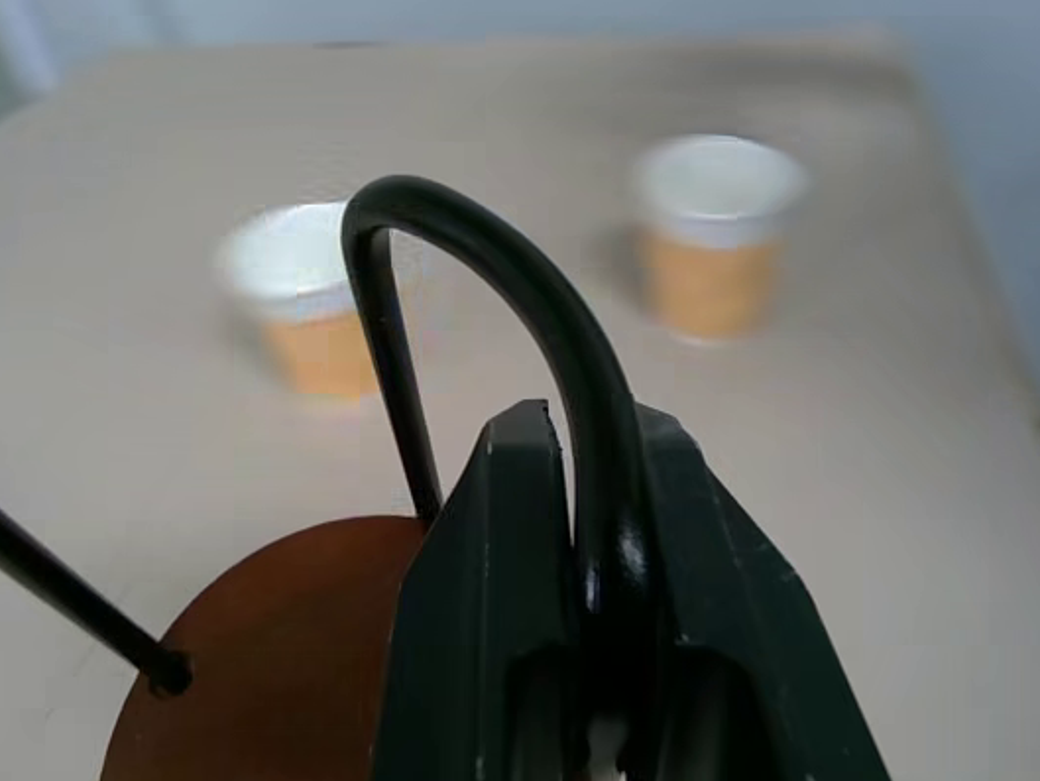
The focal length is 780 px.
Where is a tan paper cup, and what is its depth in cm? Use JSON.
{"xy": [718, 193], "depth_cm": 36.2}
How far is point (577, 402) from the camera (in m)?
0.07
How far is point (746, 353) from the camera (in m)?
0.39
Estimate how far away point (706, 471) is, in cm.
7.3
